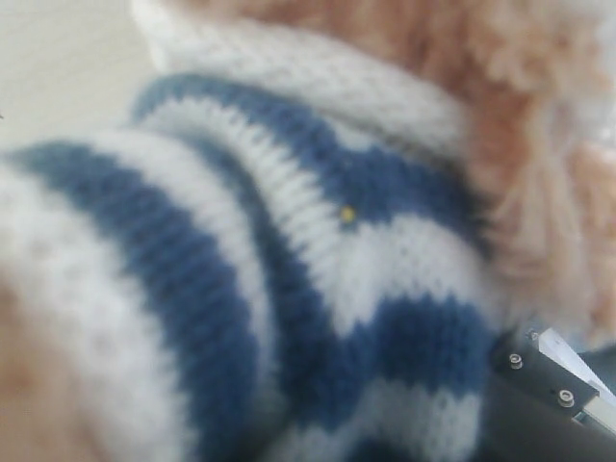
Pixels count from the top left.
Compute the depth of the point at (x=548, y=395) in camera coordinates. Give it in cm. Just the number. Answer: 32.7
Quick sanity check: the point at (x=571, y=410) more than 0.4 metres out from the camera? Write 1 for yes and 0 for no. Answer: 0
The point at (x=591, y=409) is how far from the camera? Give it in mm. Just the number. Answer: 318
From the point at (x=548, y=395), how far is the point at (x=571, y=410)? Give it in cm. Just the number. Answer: 1.6
